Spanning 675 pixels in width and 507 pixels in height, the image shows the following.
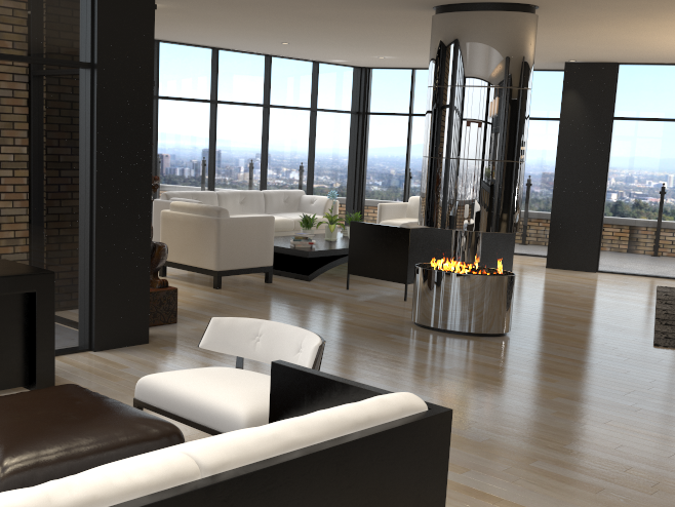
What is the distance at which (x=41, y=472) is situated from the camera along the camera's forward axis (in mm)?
3115

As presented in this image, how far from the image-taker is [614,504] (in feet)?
13.8

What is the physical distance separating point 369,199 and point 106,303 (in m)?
8.53

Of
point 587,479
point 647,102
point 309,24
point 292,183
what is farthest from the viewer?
point 292,183

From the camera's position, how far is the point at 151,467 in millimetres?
2165

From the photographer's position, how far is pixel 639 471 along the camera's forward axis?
4.67 metres

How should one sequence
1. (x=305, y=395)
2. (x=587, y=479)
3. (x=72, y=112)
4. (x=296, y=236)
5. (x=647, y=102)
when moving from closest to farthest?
1. (x=305, y=395)
2. (x=587, y=479)
3. (x=72, y=112)
4. (x=296, y=236)
5. (x=647, y=102)

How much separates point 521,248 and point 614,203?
77.3 inches

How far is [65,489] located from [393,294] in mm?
7825

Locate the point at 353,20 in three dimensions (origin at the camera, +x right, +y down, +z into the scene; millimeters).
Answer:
(146, -2237, 8829)

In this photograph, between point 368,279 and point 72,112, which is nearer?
point 72,112

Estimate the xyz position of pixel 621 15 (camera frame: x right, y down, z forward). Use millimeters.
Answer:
(2392, -2003, 7907)

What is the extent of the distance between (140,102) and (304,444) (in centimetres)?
453

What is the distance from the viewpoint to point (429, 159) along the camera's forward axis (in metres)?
7.85

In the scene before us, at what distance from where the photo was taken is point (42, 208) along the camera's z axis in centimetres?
614

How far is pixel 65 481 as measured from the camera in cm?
202

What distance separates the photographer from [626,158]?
478 inches

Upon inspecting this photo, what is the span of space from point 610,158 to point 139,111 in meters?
7.59

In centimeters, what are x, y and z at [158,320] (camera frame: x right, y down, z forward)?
(-149, 56, 747)

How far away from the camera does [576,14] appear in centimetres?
794

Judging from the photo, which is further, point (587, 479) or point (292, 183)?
point (292, 183)

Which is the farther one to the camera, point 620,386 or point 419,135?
point 419,135

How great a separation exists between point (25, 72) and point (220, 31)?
14.9ft
